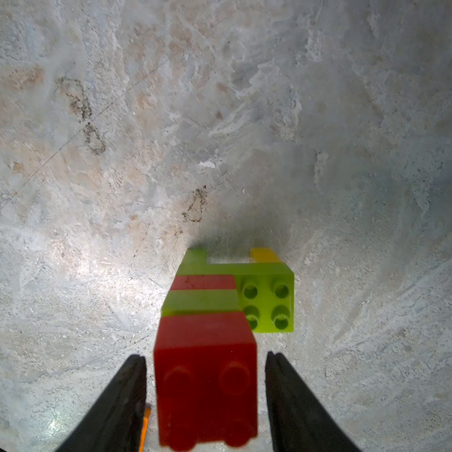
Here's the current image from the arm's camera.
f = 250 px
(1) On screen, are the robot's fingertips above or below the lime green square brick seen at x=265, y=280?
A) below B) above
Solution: A
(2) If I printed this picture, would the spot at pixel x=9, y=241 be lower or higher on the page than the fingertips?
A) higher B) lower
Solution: A
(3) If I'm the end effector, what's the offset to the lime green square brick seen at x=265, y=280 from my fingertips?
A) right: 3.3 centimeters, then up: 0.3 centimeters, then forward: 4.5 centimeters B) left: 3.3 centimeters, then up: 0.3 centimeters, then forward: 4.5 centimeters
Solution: A
